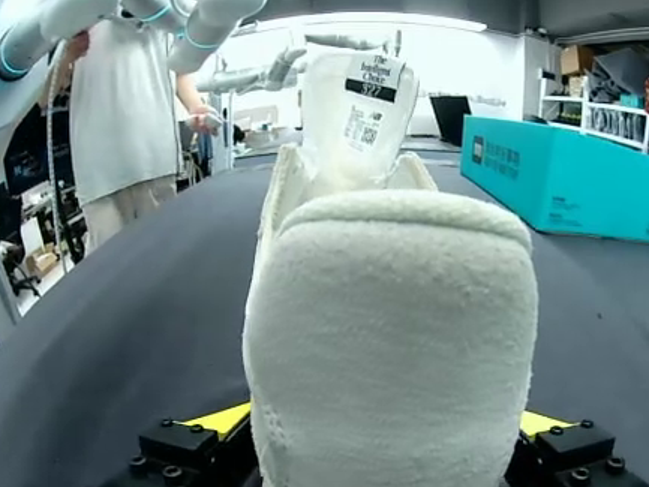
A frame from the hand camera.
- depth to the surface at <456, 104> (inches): 47.7
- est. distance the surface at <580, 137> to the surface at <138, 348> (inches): 19.5
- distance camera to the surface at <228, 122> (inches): 79.8
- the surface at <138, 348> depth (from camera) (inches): 7.7
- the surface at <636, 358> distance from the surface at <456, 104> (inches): 52.8
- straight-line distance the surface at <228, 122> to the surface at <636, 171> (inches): 86.7
